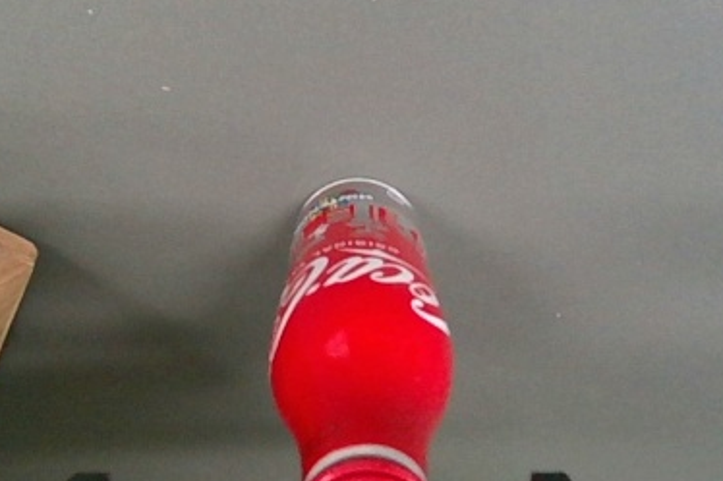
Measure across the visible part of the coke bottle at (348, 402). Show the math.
Physical span ≈ 4.4 cm
Endpoints: (275, 402), (447, 402)
Span in pixels = 447 - 275 = 172 px
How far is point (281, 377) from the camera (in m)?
0.196
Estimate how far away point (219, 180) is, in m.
0.300
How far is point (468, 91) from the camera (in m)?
0.291
